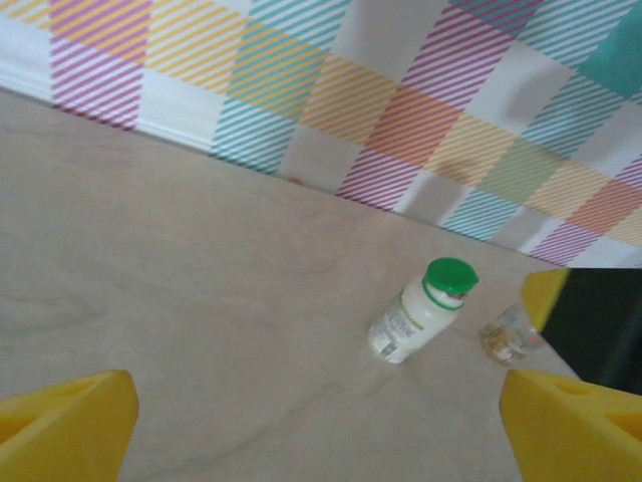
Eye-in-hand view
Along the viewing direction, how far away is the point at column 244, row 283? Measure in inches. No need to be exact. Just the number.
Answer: 15
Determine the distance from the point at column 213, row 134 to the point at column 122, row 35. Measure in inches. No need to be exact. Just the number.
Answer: 5
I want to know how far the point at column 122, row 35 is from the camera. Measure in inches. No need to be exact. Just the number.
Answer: 15
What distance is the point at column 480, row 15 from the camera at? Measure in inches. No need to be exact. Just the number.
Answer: 15
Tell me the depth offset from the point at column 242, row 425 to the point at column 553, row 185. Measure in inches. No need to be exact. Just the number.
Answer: 10
